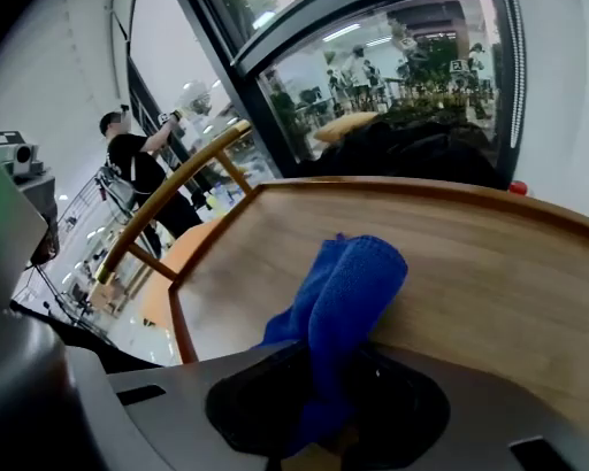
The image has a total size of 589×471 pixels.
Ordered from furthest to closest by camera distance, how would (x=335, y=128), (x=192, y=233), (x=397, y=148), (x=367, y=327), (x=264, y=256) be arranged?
(x=335, y=128) → (x=192, y=233) → (x=397, y=148) → (x=264, y=256) → (x=367, y=327)

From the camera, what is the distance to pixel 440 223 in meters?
0.115

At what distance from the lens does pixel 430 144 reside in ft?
0.878

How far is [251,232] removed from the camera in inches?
10.81

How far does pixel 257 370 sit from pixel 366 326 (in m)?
0.055

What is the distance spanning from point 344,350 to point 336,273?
0.133 feet

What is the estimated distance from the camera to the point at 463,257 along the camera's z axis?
8.7cm

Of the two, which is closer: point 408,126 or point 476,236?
point 476,236

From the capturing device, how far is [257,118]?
72.9cm

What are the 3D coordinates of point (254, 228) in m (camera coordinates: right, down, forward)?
(-0.063, -0.012, 0.279)

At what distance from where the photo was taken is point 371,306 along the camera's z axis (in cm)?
7.6

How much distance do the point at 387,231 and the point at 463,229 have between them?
65 millimetres

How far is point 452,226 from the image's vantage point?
0.347ft

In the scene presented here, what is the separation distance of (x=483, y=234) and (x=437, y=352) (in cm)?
9.7

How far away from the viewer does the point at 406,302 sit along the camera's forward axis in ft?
0.309

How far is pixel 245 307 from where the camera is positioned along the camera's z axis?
17.4 centimetres

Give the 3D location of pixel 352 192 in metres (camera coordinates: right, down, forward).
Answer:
(0.069, -0.054, 0.204)

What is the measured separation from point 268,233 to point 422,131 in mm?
407

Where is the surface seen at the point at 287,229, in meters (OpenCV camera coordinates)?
(-0.010, -0.008, 0.228)

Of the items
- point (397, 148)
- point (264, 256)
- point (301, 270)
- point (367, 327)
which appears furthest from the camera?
point (397, 148)

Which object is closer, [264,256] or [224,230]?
[264,256]

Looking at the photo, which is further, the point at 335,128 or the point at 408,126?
the point at 335,128

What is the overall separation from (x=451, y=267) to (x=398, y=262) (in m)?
0.054
